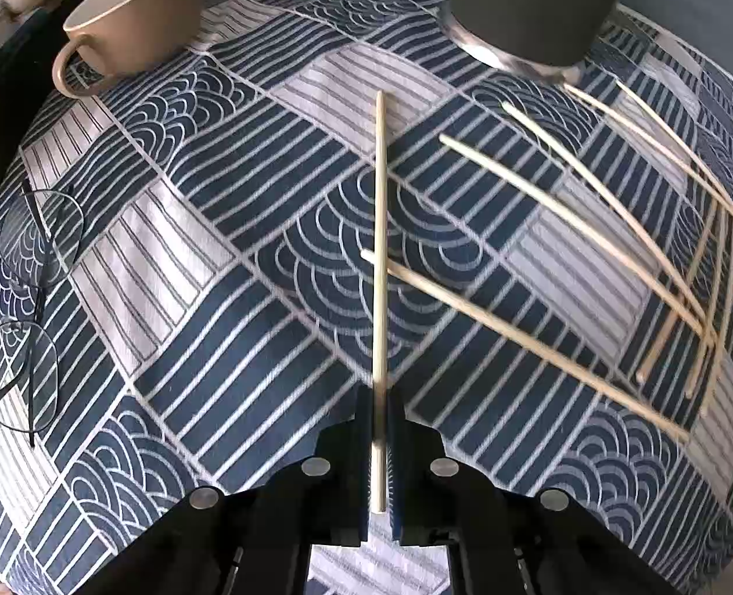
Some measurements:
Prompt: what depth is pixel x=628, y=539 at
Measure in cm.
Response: 10.8 cm

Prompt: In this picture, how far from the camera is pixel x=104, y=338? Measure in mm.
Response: 129 mm

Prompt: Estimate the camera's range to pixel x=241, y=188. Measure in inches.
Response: 5.9 in

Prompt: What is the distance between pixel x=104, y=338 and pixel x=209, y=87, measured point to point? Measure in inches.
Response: 5.9 in

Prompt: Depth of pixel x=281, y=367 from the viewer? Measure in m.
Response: 0.129 m

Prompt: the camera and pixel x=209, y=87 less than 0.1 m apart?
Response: No

